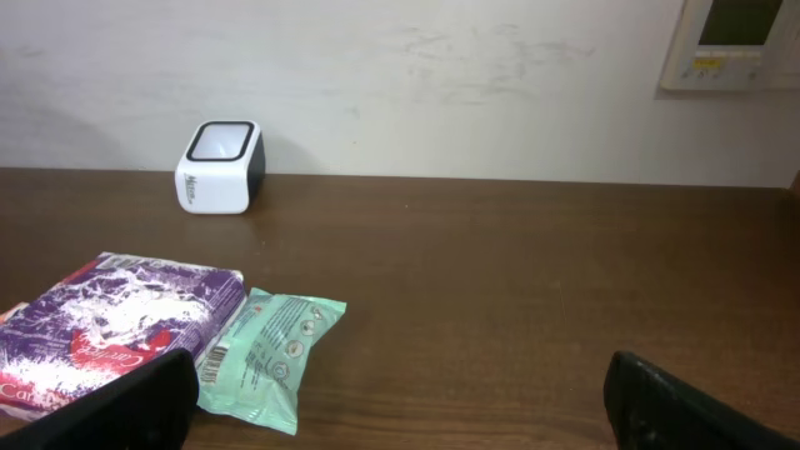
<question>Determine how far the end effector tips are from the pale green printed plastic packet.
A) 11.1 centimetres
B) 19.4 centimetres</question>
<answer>B)</answer>
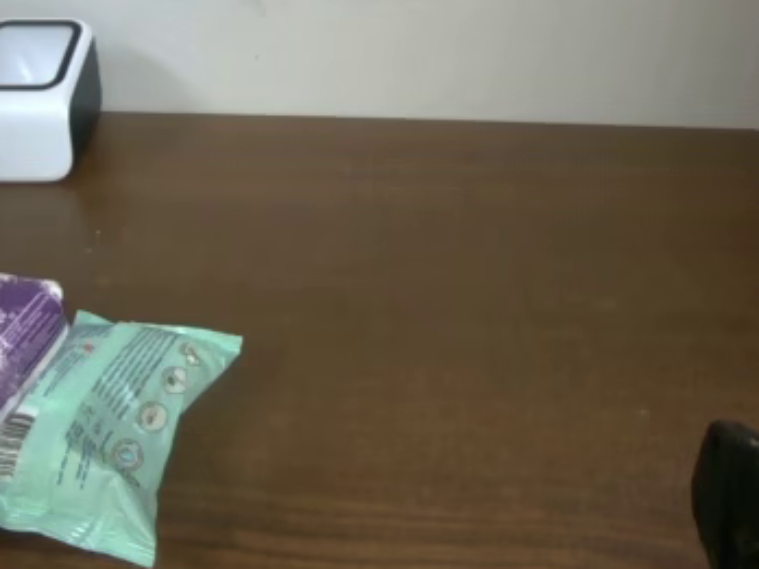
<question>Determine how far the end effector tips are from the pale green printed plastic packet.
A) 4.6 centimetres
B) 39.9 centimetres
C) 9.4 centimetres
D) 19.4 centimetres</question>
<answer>D)</answer>
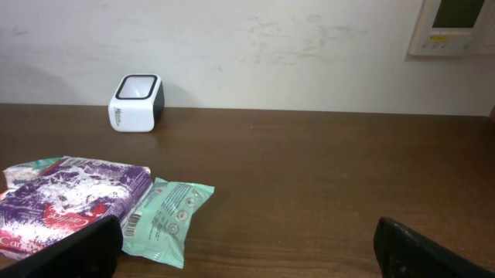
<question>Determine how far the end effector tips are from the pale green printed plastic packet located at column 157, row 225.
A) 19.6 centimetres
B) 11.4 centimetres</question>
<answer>A)</answer>
